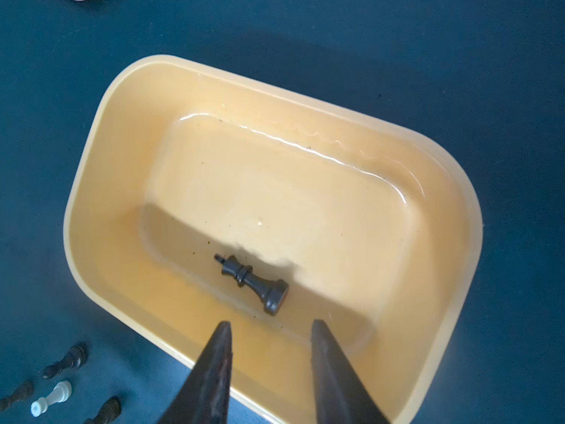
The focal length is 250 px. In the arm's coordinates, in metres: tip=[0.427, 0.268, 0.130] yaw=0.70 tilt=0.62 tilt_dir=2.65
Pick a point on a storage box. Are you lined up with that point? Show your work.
Storage box: at (84, 191)
Going straight down, the gripper lands at: (299, 277)
Offset right in the image ≈ -0.151 m
Offset up in the image ≈ 0.060 m
Image right, in the arm's axes = (cos(yaw), sin(yaw)) = (cos(0.70), sin(0.70)) = (0.765, 0.644)
Image up, in the arm's axes = (-sin(yaw), cos(yaw)) = (-0.644, 0.765)
Move = offset right × image right + offset up × image up = -0.151 × (0.765, 0.644) + 0.060 × (-0.644, 0.765) = (-0.154, -0.051) m
New position = tip + move = (0.427, 0.268) + (-0.154, -0.051) = (0.273, 0.217) m
Length of the move = √((-0.154)² + (-0.051)²) = 0.162 m
Lined up (within 0.02 m)? 0.162 ≥ 0.02, so no
